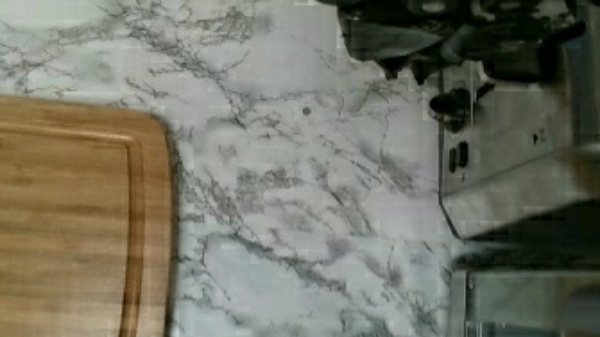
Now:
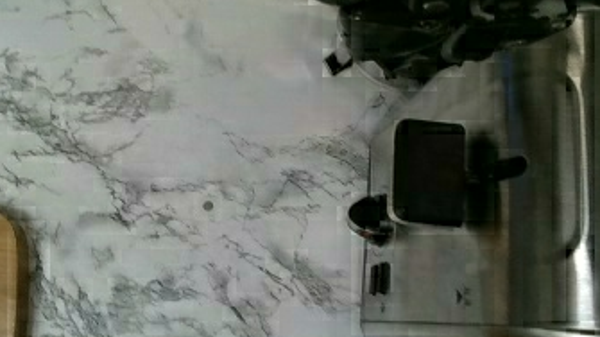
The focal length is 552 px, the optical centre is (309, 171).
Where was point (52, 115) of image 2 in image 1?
[177, 39]
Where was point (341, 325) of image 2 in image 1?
[420, 207]
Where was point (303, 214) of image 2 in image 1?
[385, 117]
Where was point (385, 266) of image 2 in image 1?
[464, 144]
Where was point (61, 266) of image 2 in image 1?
[197, 160]
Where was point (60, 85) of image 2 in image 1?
[180, 13]
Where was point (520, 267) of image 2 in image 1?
[584, 104]
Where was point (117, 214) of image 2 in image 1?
[235, 118]
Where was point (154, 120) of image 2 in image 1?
[258, 42]
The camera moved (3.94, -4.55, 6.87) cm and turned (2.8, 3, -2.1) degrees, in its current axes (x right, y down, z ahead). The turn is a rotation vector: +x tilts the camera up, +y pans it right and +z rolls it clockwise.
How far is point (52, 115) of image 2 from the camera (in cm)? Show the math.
Match in image 1: (177, 39)
Lens distortion: small
With the camera's turn undone = (177, 39) rotated by (-2.8, -3, 2.1) degrees = (152, 60)
Shift in x = 152 - 52 = 100 px
Pixels from centre = 152 - 309 = -157 px
Depth = (focal length · move right - pixels from centre · move ahead) / shift = (552 · 3.94 - (-157) · 6.87) / 100 = (2174.88 - (-1078.59)) / 100 = 3253.47 / 100 = 32.5 cm
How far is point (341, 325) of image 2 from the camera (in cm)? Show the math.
Match in image 1: (420, 207)
Lens distortion: small
With the camera's turn undone = (420, 207) rotated by (-2.8, -3, 2.1) degrees = (389, 237)
Shift in y = 237 - 325 = -88 px
Pixels from centre = 237 - 171 = 66 px
Depth = (focal length · move down - pixels from centre · move ahead) / shift = (552 · (-4.55) - 66 · 6.87) / (-88) = (-2511.6 - 453.42) / (-88) = -2965.02 / (-88) = 33.7 cm
